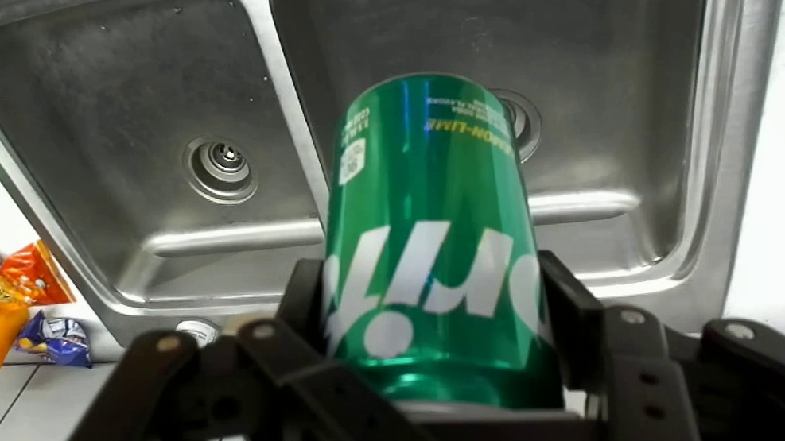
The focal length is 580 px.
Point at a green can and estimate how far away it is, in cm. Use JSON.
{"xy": [434, 301], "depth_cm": 11.7}
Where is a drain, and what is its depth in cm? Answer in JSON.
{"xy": [526, 128], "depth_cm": 67.8}
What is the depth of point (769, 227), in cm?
56.6
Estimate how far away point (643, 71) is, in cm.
60.7
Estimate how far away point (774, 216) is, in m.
0.556
